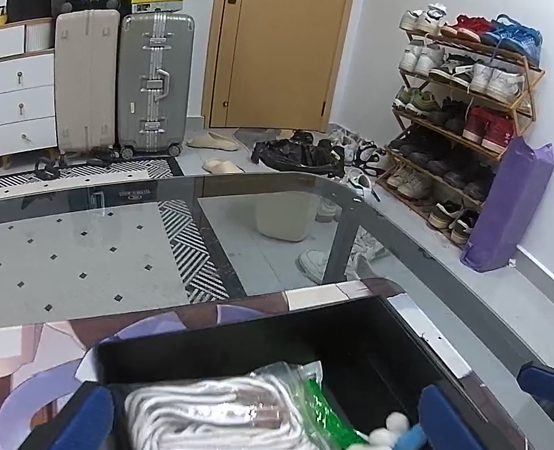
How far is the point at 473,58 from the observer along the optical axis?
4.511 ft

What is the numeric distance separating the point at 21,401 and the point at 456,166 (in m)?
1.712

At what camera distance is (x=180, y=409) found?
156 millimetres

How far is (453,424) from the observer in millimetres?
80

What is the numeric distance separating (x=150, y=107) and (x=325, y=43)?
136.8cm

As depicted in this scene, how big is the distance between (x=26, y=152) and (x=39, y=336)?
177.0 cm

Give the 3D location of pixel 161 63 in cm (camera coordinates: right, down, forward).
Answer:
(-52.9, -78.1, 156.0)

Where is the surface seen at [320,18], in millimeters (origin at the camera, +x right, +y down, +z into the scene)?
(304, -1438, 2237)

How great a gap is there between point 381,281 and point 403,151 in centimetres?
150.8

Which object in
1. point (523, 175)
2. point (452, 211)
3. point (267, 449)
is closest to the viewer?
point (267, 449)

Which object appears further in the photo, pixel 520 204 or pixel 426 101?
pixel 426 101

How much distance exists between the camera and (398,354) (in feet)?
0.686

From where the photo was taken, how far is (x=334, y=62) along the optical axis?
2.459 metres

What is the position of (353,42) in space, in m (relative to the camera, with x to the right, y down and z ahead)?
(0.542, -1.327, 2.369)

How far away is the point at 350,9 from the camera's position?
2.261m

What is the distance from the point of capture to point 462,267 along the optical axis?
1.350m

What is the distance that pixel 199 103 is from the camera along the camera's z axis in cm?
225.4

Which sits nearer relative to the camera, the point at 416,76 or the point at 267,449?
the point at 267,449

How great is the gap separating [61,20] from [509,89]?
1.884 m

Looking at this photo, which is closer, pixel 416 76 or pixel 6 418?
pixel 6 418

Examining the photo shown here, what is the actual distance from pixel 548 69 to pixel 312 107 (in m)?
1.701

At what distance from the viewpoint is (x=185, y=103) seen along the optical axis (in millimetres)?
1721

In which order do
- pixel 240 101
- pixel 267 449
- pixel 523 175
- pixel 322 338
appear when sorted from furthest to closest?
pixel 240 101, pixel 523 175, pixel 322 338, pixel 267 449
